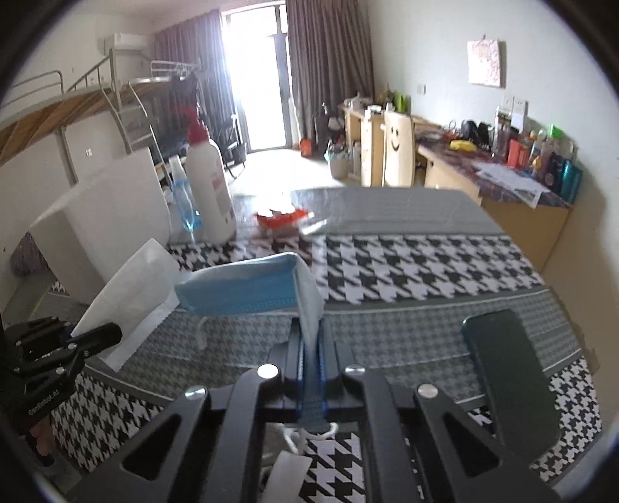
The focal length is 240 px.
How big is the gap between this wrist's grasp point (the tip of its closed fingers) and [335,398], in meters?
0.06

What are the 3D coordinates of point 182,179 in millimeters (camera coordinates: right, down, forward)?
(-204, -135, 324)

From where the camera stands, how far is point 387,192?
0.42 metres

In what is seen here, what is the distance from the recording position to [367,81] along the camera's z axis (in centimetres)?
265.3

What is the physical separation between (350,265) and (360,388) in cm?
21.4

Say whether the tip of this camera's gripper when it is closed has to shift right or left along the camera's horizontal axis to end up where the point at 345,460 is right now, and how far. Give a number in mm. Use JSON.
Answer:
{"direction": "right", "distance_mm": 24}

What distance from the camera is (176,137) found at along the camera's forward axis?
9.048 feet

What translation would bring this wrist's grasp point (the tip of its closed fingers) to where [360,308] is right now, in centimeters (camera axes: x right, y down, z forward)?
(4.9, 0.7, 9.9)

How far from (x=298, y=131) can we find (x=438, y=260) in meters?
3.59

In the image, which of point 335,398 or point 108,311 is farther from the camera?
point 108,311

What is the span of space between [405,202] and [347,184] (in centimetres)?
202.1

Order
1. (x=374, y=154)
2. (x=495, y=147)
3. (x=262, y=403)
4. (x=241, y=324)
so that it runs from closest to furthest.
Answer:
(x=262, y=403) < (x=241, y=324) < (x=495, y=147) < (x=374, y=154)

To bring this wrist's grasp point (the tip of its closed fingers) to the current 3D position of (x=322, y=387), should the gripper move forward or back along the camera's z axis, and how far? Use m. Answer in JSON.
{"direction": "back", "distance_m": 0.056}

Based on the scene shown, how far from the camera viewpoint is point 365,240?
1.021ft

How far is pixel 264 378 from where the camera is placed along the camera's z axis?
0.236 feet

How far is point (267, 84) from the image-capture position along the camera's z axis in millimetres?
2844

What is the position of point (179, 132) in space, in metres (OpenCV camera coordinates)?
(-2.045, -2.063, 2.899)

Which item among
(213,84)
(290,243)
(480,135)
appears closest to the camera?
(290,243)

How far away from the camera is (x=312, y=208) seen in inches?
15.19

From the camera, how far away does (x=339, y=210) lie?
37.7 cm

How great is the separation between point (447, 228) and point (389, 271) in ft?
0.49

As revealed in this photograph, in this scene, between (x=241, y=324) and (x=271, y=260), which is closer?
(x=271, y=260)

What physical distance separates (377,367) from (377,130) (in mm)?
1673

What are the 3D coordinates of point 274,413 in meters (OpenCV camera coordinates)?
(-0.012, 0.048, 0.065)

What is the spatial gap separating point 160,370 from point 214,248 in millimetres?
192

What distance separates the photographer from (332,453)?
129 millimetres
